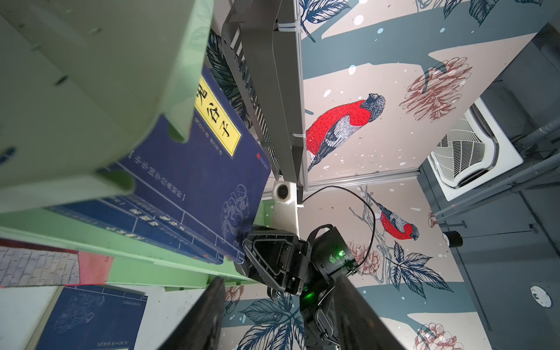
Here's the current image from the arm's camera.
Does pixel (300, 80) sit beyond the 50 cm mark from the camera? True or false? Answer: False.
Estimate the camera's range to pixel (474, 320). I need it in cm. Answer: 65.9 cm.
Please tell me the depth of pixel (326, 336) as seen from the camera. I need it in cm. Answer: 29.7 cm.
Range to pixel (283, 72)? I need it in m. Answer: 0.378 m.
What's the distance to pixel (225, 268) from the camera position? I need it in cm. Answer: 26.1 cm.
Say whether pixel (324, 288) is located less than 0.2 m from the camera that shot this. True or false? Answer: False.
